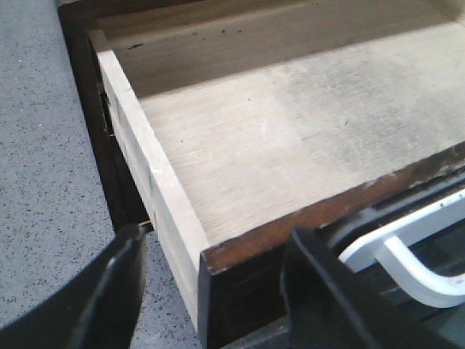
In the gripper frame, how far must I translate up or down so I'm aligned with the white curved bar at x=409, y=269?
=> Down 2.0 cm
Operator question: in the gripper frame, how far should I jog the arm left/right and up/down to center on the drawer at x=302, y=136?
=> Right 6.1 cm and down 2.9 cm
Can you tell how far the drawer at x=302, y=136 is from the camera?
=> Approx. 28.7 cm
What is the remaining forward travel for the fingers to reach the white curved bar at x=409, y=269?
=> Approx. 1.9 cm
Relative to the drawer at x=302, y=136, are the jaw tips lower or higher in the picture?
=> Lower
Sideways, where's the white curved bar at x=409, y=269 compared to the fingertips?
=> Right 6.5 cm
